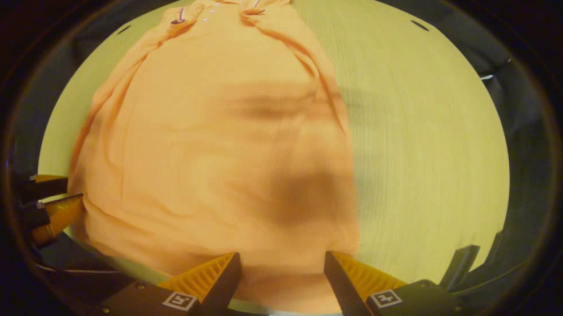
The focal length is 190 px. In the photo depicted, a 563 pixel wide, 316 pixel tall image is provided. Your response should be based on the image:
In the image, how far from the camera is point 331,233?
122mm

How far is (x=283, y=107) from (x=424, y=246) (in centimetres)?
19.6

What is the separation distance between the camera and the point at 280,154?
5.20 inches

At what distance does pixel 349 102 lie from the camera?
0.145m

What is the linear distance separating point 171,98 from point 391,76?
0.732 ft

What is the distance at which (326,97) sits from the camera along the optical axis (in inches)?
5.54

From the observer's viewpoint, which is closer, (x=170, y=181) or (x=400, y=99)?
(x=170, y=181)

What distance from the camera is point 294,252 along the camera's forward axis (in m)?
0.120

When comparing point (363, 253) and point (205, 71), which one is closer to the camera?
point (363, 253)

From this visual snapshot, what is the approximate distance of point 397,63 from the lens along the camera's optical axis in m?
0.163

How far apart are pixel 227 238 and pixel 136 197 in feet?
0.313

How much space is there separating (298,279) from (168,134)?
6.80 inches

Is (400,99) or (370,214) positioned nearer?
(370,214)

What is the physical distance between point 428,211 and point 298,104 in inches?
6.39

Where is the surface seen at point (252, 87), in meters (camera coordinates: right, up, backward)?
(-0.024, 0.067, -0.141)

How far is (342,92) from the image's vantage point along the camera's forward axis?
14.8 centimetres

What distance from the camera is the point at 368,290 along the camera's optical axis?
0.065m

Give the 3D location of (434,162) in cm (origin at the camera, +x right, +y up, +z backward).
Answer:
(15.1, 0.1, -13.5)

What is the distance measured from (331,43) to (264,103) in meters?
0.126

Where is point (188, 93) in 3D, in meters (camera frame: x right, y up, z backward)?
(-0.082, 0.068, -0.140)

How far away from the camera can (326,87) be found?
0.143m
